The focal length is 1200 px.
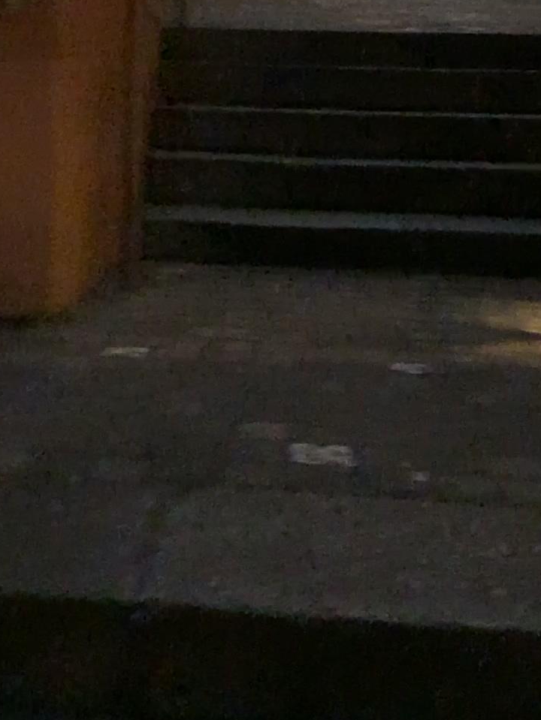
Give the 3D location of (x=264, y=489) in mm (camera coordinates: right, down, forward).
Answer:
(-10, 193, 1821)

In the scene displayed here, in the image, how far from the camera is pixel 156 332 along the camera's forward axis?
2.72 metres

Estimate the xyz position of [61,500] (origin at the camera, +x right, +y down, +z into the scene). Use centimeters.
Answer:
(-30, 20, 173)

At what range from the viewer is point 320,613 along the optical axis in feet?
4.81

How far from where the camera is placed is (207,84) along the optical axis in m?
4.51

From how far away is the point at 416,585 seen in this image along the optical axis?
1.55 meters

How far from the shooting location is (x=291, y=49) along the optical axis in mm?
4853

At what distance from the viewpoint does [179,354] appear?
8.33ft

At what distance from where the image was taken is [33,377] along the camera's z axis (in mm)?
2332

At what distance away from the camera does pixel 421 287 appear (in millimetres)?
3358

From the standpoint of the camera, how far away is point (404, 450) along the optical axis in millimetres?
2029

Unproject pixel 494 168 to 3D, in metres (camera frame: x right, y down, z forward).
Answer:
(0.74, -0.63, 3.94)
